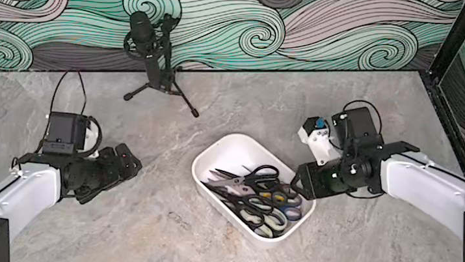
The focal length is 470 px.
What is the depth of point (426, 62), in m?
1.266
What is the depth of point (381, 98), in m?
1.191
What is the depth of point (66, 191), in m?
0.703
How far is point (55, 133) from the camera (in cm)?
75.5
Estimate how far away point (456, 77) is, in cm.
120.5
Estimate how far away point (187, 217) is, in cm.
96.8
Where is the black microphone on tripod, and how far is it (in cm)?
(149, 36), 98.2 cm
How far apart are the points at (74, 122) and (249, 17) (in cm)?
56.7
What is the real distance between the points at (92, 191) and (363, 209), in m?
0.555
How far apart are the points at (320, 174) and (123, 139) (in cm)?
47.2
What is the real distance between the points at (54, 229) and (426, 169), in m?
0.695
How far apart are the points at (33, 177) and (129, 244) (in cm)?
36.4
